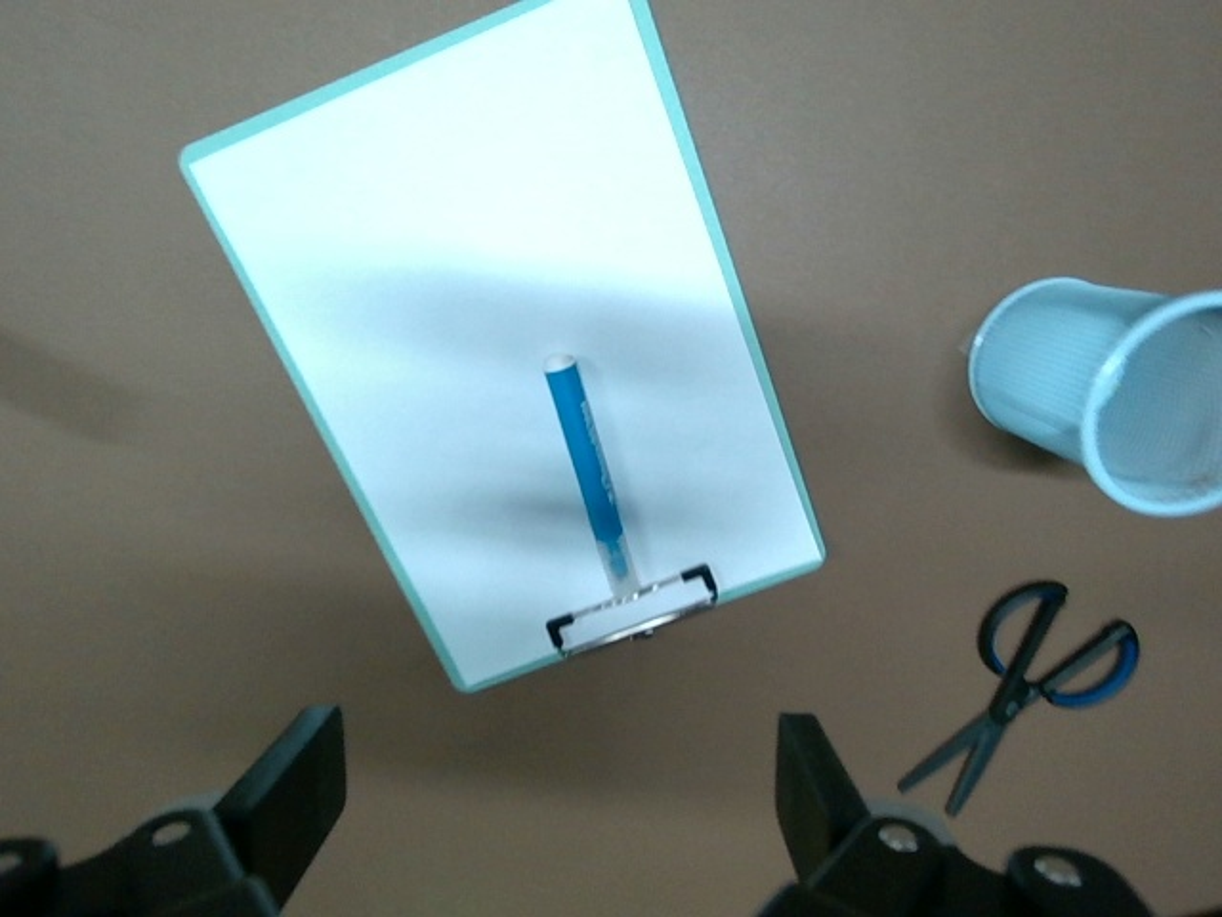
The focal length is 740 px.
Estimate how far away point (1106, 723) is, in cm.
44.9
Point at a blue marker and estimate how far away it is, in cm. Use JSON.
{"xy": [566, 386], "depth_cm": 35.9}
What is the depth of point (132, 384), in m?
0.365
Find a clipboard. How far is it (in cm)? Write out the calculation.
Position in the image: (482, 205)
Edges: (403, 55), (601, 601)
Size in pixels = √((601 - 403)² + (601 - 55)²) = 581 px
Real size ≈ 28.4 cm
Distance = focal length · real size / size in pixels = 740 · 28.4 / 581 = 36.2 cm
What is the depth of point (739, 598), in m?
0.414
